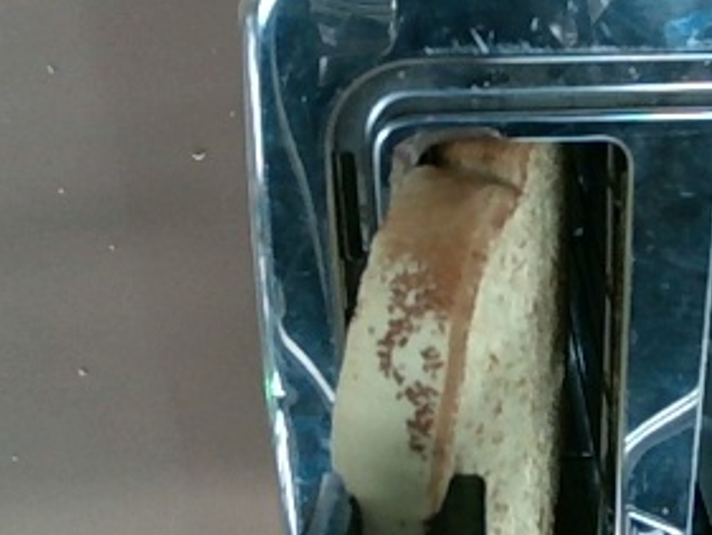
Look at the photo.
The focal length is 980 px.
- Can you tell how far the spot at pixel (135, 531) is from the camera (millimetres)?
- Approximately 461 millimetres.
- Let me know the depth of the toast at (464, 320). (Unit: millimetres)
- Approximately 147 millimetres.
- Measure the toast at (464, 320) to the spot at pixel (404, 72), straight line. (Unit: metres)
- Approximately 0.042 metres.
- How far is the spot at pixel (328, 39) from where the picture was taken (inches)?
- Approximately 6.2 inches.
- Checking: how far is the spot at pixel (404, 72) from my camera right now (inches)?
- Approximately 6.2 inches.
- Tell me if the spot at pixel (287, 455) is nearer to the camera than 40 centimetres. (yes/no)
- Yes.
